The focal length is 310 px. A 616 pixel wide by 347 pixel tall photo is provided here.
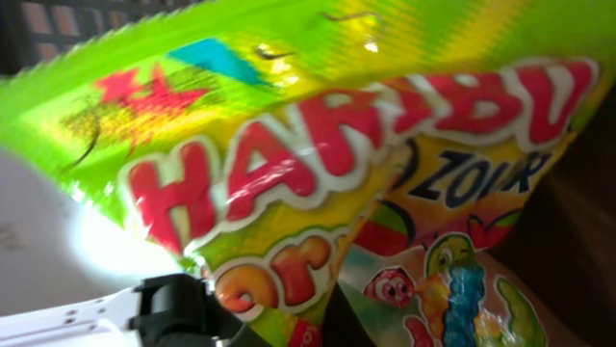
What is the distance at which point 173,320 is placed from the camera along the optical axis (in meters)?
0.34

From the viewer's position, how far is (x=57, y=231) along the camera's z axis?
1.59 meters

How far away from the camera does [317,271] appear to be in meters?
0.07

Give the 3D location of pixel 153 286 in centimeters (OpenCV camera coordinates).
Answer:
(-18.5, 13.9, 37.8)

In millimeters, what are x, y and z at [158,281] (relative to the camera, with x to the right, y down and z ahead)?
(-182, 136, 385)

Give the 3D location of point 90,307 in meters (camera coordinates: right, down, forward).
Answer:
(-0.243, 0.154, 0.351)

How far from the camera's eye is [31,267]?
161.6cm

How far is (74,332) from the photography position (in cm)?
32.2

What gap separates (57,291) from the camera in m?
1.61

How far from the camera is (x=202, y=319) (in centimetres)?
34.9

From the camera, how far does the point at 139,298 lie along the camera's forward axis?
0.36 meters

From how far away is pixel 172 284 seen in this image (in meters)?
0.38
